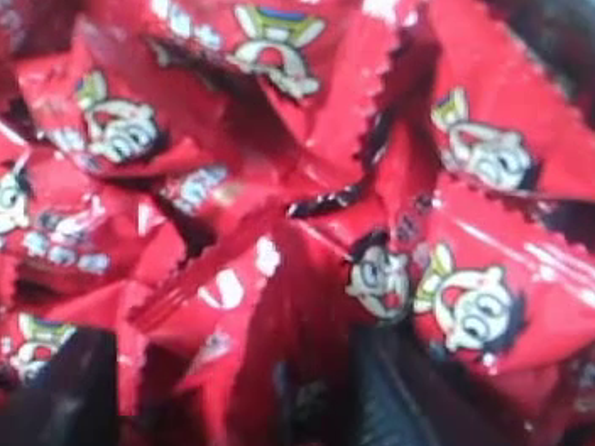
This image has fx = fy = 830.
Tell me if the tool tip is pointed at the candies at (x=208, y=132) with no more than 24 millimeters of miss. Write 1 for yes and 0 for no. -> 0
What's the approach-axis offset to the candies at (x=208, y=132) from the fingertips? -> 0.010 meters along the approach axis.
